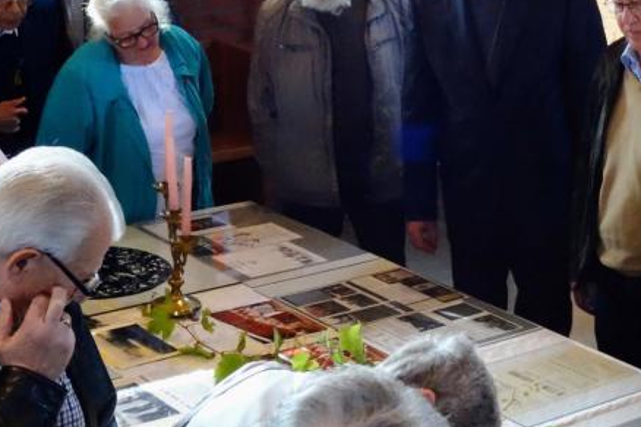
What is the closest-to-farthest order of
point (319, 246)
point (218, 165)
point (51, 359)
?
1. point (51, 359)
2. point (319, 246)
3. point (218, 165)

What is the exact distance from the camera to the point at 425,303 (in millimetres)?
3649

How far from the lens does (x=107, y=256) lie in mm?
3964

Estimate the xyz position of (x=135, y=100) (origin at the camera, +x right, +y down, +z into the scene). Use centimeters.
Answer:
(-56, -35, 443)

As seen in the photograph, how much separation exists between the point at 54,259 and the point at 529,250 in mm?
2649

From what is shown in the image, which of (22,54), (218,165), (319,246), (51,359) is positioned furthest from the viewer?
(218,165)

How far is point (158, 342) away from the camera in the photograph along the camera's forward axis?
3421 mm

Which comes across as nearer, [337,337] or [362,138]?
[337,337]

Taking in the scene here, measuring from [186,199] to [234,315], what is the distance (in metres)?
0.32

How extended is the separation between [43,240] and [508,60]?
8.32 ft

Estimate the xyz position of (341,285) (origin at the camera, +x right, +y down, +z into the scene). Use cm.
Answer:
(6, 19, 378)

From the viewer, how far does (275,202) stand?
17.2 feet

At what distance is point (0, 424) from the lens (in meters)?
2.10

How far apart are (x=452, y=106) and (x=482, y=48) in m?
0.21

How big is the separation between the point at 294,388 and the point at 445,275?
4240 millimetres

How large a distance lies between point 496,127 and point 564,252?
1.52 ft

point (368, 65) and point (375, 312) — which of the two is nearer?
point (375, 312)

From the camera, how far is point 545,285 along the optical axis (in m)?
4.64

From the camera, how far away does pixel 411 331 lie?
3441 mm

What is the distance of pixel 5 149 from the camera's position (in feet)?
17.7

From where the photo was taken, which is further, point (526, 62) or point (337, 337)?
point (526, 62)

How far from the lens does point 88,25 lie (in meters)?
5.52

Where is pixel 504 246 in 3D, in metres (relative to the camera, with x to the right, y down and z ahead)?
(0.60, 0.11, 4.67)
